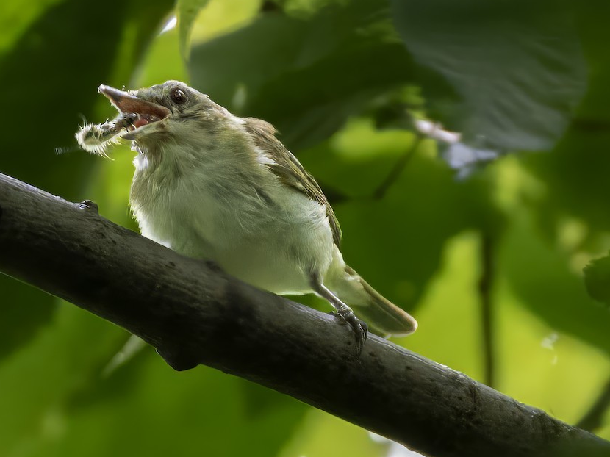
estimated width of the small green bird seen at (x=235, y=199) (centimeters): 4.3
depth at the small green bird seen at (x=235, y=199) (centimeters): 38.9
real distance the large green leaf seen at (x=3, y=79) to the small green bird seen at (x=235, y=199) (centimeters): 8.7
